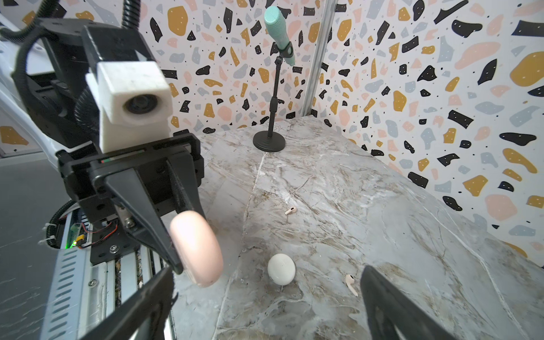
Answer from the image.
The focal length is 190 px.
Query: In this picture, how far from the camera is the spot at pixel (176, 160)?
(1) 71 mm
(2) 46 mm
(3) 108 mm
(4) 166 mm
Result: (4)
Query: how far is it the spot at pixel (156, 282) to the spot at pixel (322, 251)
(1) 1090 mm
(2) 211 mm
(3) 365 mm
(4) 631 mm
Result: (3)
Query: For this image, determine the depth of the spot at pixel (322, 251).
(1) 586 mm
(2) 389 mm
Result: (2)
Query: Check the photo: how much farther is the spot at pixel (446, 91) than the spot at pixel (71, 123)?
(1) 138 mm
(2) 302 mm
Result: (2)
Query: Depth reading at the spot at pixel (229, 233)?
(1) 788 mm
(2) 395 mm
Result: (2)
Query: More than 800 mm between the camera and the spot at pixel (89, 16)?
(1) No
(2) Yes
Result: (1)
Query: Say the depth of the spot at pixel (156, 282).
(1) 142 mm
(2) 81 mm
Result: (2)
